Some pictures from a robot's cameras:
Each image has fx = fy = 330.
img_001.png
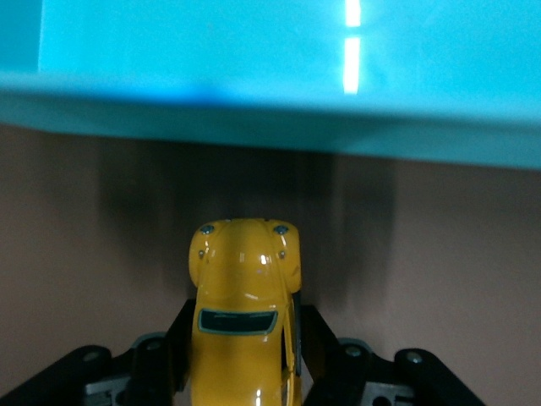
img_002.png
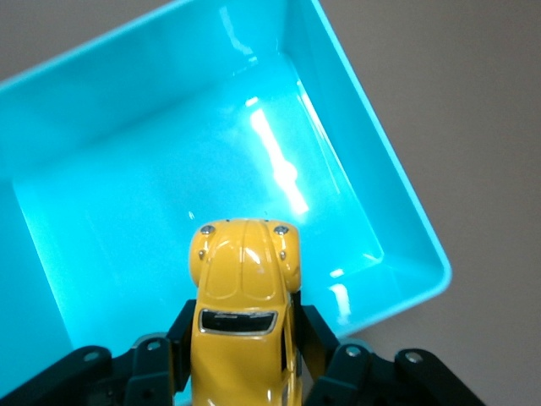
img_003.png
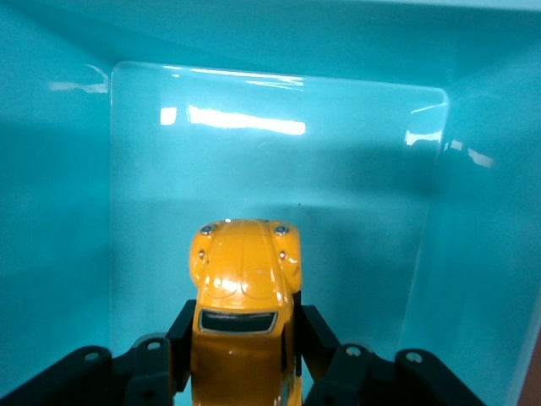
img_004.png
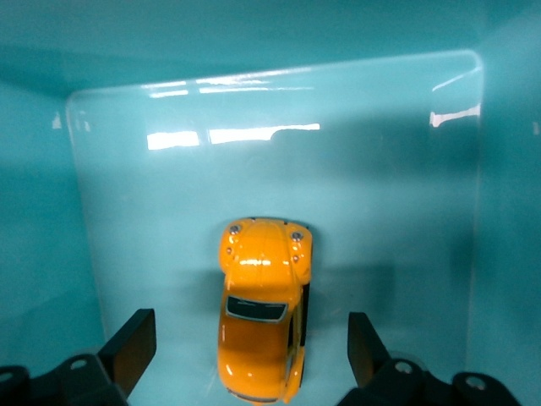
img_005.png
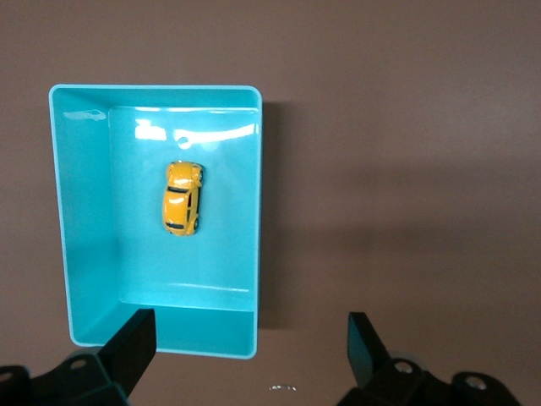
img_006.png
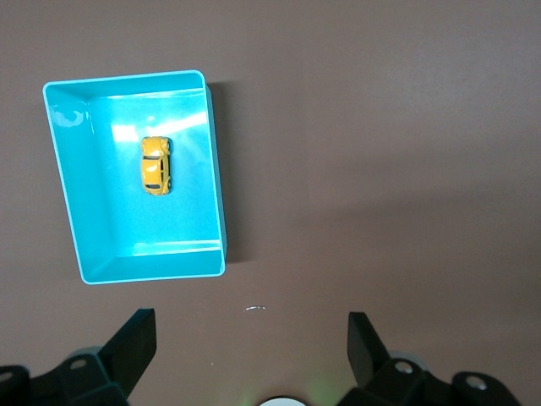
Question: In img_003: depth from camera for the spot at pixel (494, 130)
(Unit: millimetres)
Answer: Around 160 millimeters

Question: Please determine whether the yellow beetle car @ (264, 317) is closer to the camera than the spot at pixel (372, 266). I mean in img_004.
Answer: Yes

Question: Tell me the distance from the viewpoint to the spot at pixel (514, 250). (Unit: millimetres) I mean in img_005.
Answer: Around 456 millimeters

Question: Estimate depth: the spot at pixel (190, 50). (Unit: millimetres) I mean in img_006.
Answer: Around 563 millimeters

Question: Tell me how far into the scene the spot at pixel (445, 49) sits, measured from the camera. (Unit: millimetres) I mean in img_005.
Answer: Around 418 millimeters

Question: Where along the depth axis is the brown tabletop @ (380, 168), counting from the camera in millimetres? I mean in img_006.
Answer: Around 607 millimeters

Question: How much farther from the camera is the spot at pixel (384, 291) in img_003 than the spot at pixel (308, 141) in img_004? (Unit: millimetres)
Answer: 58 millimeters

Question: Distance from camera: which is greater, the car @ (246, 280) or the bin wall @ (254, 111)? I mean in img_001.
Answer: The car

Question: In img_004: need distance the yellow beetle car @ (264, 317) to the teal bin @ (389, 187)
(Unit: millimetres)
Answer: Around 90 millimeters

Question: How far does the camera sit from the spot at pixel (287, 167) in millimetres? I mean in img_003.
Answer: Around 220 millimeters

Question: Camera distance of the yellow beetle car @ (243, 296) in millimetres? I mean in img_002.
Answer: Around 130 millimeters

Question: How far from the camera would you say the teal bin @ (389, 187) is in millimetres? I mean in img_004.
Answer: Around 168 millimeters

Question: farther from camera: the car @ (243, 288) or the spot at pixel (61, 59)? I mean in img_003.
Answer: The spot at pixel (61, 59)

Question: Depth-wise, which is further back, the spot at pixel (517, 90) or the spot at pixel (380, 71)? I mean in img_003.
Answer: The spot at pixel (380, 71)

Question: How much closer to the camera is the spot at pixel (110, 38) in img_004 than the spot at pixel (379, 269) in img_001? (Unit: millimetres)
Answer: 36 millimeters

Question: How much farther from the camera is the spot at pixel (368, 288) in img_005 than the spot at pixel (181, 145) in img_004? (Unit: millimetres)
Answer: 299 millimeters

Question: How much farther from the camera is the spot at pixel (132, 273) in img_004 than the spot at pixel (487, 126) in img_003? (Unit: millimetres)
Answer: 37 millimeters

